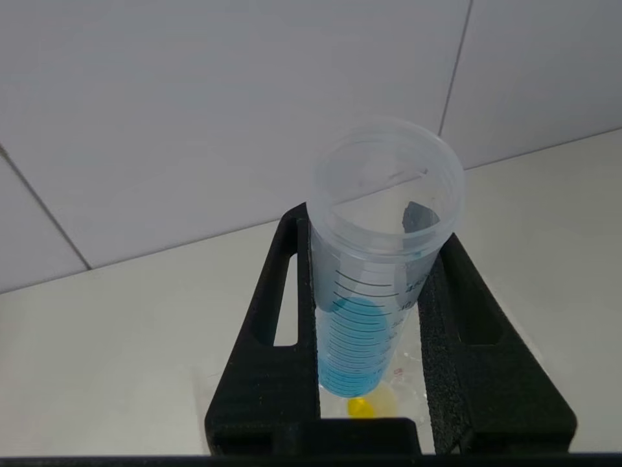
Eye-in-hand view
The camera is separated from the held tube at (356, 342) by 12 centimetres.
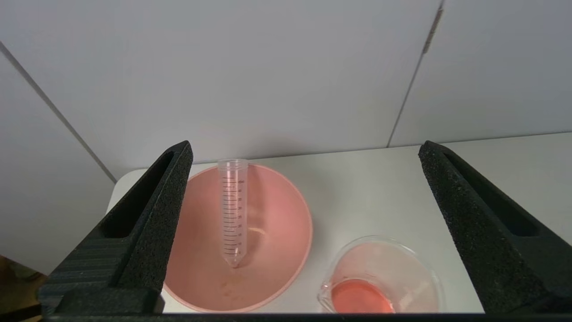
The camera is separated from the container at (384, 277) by 29 centimetres.
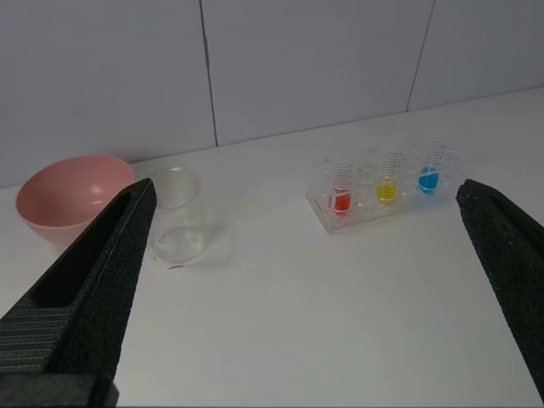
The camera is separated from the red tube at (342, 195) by 51 centimetres.
